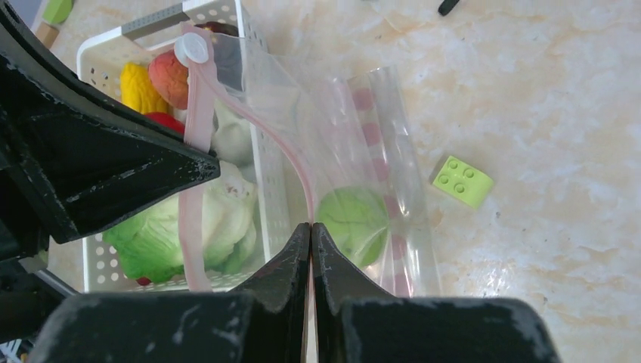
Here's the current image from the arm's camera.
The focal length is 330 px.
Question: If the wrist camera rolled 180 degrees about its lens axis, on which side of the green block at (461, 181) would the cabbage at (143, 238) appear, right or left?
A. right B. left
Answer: A. right

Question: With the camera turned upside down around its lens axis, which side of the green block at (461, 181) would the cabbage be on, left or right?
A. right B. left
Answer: A. right

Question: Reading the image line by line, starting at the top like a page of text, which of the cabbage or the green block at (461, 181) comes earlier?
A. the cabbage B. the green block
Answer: B. the green block

